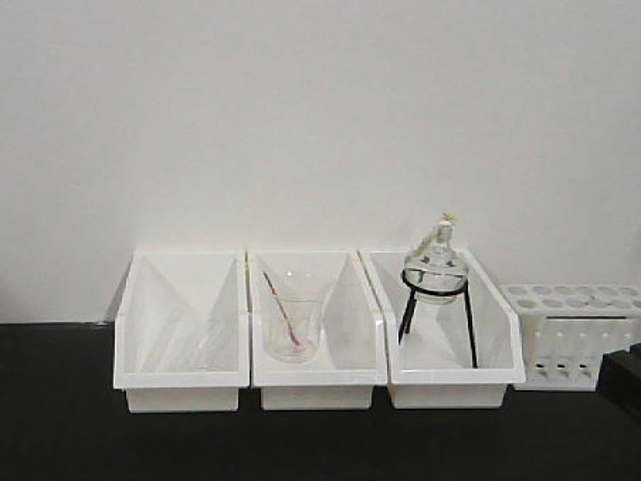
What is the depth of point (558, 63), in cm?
88.7
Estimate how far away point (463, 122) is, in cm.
91.6
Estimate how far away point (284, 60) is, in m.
0.87
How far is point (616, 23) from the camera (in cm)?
86.7
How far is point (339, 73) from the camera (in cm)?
88.2
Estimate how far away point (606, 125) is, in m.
0.92
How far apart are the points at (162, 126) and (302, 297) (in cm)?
30.6
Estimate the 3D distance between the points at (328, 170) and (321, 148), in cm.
3.4
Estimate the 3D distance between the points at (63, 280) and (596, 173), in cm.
75.2
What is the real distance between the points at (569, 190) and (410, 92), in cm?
27.2
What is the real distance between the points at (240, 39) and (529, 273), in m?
0.53
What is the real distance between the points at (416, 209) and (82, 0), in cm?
50.7
